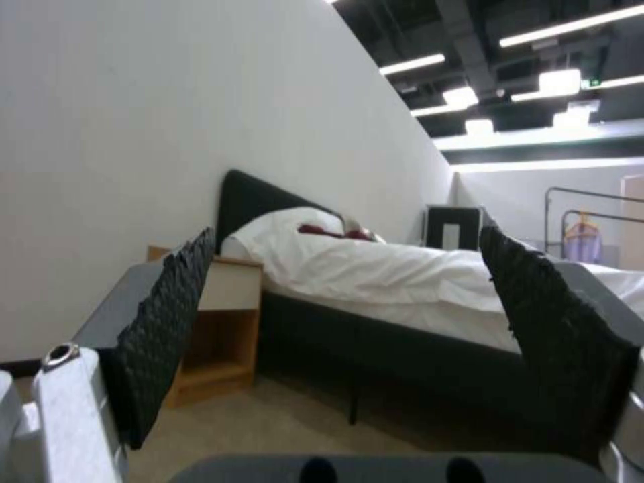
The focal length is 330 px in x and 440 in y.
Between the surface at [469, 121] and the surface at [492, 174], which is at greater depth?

surface at [469, 121]

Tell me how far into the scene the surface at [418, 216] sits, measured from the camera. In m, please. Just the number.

4.18

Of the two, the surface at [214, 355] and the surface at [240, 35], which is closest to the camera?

surface at [214, 355]

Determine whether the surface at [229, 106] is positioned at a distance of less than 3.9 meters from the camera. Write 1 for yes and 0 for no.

1

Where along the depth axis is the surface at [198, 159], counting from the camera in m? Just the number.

1.77

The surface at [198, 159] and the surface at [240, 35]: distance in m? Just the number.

0.63

